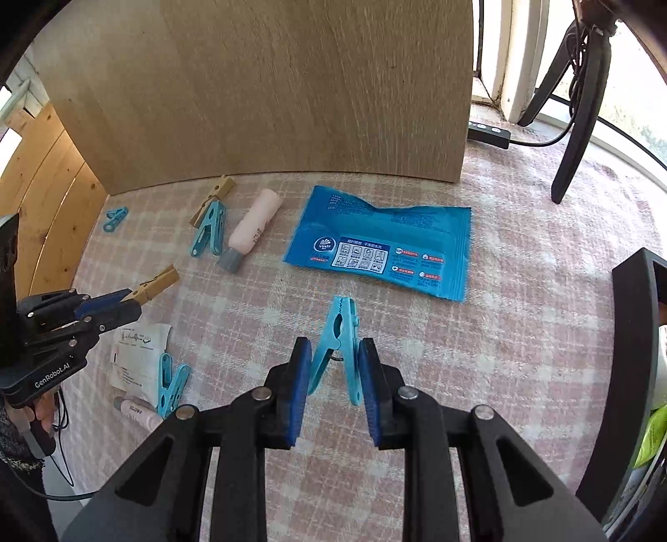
For this image, determine the depth of the point at (426, 239). I need it in cm. -> Estimated at 16.1 cm.
Depth of the point at (397, 174) from the viewer? I need it in cm. -> I'd say 18.6 cm.
How much farther from the viewer is the point at (517, 99) than the point at (346, 472)? I need it in cm. -> by 3.0 cm
the depth at the point at (268, 397)? I need it in cm. -> About 7.8 cm from the camera.
Compute the depth of the point at (381, 138) in camera coordinates. I need it in cm. -> Maybe 16.2 cm.
In this image, is the point at (191, 143) over 40 cm away from the camera? -> no
